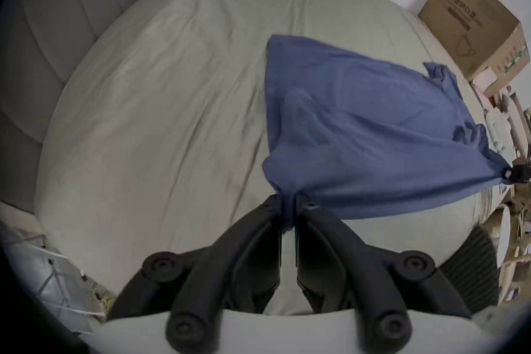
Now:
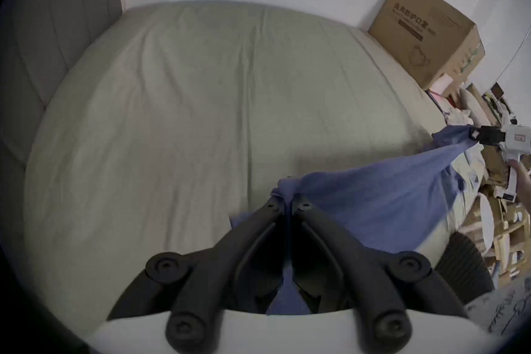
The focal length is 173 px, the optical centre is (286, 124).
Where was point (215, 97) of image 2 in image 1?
[266, 30]
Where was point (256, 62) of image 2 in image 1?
[306, 13]
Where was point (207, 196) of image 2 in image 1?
[245, 99]
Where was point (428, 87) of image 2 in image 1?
[472, 79]
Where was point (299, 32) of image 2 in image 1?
out of view
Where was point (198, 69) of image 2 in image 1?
[252, 10]
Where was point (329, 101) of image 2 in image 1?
[371, 54]
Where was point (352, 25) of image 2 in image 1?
[402, 6]
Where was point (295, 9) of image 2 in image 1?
out of view
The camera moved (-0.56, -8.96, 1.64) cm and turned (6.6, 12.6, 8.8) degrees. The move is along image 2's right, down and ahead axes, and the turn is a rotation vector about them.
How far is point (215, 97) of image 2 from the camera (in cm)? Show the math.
Match in image 1: (266, 30)
Lens distortion: too large to triangulate
Estimated depth ≈ 30.1 cm
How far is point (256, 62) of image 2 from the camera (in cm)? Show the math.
Match in image 1: (306, 13)
Lens distortion: too large to triangulate
Estimated depth ≈ 39.9 cm
